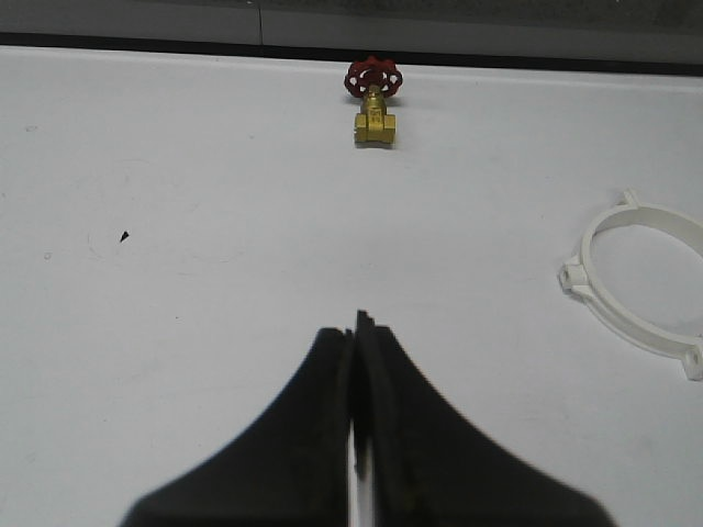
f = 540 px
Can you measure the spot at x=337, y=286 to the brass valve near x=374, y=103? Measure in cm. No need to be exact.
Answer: 18
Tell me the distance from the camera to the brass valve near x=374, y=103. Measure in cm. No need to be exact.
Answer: 47
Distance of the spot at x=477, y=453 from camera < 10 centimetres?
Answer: Yes.
